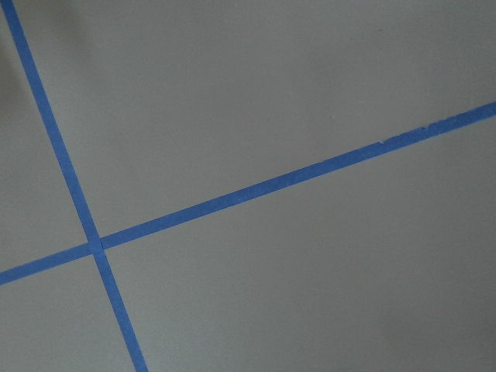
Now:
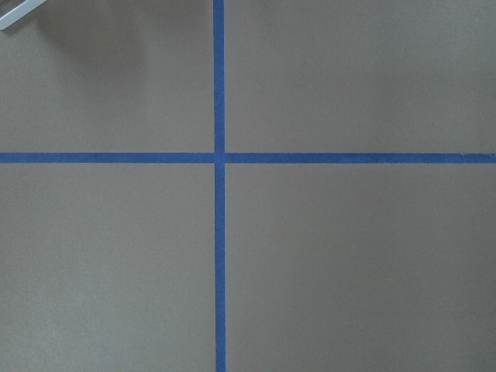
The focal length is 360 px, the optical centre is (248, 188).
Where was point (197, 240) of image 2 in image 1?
[106, 347]
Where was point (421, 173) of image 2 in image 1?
[339, 183]
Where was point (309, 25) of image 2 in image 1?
[139, 60]
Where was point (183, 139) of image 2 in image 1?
[49, 238]
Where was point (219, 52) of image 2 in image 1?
[52, 128]
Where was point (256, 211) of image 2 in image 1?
[160, 292]
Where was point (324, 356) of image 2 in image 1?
out of view
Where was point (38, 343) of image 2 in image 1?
out of view
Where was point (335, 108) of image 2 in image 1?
[205, 142]
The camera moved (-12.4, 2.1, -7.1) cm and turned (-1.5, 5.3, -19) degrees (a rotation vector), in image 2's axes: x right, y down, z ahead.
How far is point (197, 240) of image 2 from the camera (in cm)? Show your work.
Match in image 1: (106, 347)
Lens distortion: small
With the camera's turn undone = (106, 347) rotated by (1.5, -5.3, 19) degrees = (23, 281)
Shift in x = 23 - 197 = -174 px
Pixels from centre = 23 - 248 = -225 px
Depth = (focal length * move right - pixels from centre * move ahead) / shift = (360 * (-12.4) - (-225) * (-7.1)) / (-174) = (-4464 - 1597.5) / (-174) = -6061.5 / (-174) = 34.8 cm
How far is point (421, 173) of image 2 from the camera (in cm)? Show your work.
Match in image 1: (339, 183)
Lens distortion: small
With the camera's turn undone = (339, 183) rotated by (1.5, -5.3, 19) degrees = (303, 198)
Shift in x = 303 - 421 = -118 px
Pixels from centre = 303 - 248 = 55 px
Depth = (focal length * move right - pixels from centre * move ahead) / shift = (360 * (-12.4) - 55 * (-7.1)) / (-118) = (-4464 - (-390.5)) / (-118) = -4073.5 / (-118) = 34.5 cm
